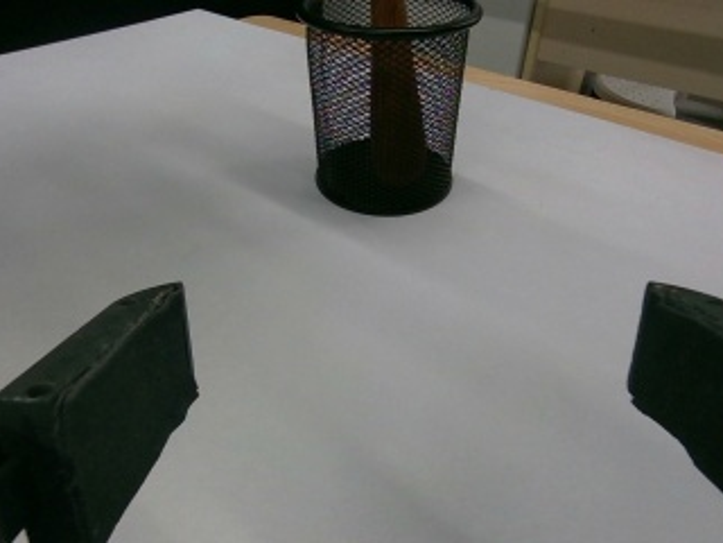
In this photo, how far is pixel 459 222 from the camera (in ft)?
0.887

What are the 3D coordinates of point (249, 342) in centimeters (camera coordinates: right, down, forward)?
(-4.7, 3.0, 20.5)

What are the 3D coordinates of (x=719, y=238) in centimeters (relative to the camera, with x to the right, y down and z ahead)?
(19.3, -1.8, 26.0)

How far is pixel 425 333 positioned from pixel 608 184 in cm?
17.7

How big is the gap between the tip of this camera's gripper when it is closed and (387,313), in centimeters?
10.7

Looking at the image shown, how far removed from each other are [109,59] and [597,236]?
1.503 feet

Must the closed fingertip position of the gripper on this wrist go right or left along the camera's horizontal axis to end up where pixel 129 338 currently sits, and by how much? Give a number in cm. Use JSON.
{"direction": "left", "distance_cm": 4.3}

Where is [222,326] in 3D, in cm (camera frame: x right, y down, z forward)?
(-6.0, 2.4, 21.2)

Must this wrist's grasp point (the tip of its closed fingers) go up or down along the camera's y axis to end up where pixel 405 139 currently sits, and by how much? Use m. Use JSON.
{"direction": "up", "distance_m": 0.073}

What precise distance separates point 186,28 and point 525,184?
17.38 inches

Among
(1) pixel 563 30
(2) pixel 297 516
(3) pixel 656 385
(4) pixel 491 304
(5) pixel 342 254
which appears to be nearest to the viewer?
(3) pixel 656 385

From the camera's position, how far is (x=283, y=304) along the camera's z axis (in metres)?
0.222

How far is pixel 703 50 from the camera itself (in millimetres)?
1147

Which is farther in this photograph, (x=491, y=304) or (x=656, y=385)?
(x=491, y=304)

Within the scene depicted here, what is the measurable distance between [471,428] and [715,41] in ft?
4.468

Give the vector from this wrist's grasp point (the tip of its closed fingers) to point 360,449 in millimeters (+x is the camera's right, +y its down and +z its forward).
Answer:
(-11, 55, 57)

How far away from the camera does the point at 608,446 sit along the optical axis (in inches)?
6.69

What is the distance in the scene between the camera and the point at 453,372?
7.65 inches

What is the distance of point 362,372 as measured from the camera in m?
0.194

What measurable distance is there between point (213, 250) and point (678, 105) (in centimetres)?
208.9

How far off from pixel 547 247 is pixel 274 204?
152 mm

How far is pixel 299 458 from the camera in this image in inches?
6.55

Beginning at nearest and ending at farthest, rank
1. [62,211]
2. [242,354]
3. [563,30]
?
[242,354]
[62,211]
[563,30]

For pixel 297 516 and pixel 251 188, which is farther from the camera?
pixel 251 188

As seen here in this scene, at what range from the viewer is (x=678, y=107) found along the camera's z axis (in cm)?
180.5

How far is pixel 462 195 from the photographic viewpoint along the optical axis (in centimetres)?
29.2

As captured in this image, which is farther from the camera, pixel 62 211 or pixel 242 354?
pixel 62 211
